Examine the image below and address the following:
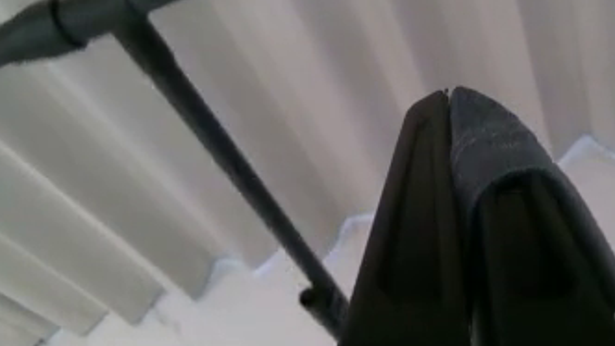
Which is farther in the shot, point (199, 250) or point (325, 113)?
point (199, 250)

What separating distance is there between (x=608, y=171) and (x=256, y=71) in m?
0.875

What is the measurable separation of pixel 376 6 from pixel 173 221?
0.780 meters

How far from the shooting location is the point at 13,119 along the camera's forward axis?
1241 mm

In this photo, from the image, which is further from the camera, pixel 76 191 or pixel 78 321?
pixel 78 321

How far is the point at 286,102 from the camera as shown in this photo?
1.291 m

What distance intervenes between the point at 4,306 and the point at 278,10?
43.10 inches

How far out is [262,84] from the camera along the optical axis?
4.106 ft

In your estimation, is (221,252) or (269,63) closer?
(269,63)

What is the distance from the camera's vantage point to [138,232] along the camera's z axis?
1.517m

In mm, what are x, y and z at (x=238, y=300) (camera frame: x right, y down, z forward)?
(-169, 325, 1621)

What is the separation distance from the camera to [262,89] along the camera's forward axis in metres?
1.259

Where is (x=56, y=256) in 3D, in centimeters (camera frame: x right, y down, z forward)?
(-57.1, 18.9, 151.7)

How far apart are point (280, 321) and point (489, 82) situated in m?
0.769

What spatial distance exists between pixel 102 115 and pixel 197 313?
62.3cm

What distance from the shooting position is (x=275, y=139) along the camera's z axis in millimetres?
1358

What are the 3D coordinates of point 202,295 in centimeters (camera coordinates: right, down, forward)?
(-26.5, 31.9, 167.6)

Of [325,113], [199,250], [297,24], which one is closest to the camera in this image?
[297,24]

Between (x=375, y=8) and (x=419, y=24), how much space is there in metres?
0.099

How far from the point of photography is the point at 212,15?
1119 mm

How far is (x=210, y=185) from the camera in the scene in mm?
1461

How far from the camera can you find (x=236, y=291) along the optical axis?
1641 mm

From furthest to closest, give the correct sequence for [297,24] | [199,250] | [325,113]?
[199,250], [325,113], [297,24]
